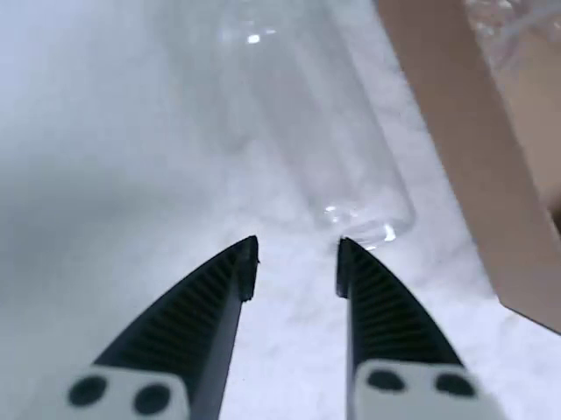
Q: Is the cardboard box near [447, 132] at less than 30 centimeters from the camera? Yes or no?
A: Yes.
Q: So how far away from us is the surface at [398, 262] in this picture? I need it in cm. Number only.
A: 18.4
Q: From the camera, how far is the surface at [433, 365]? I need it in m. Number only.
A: 0.082
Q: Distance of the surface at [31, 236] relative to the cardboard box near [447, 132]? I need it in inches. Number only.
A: 6.8
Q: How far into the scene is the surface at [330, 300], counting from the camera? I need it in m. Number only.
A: 0.180
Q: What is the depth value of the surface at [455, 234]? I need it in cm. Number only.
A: 18.8
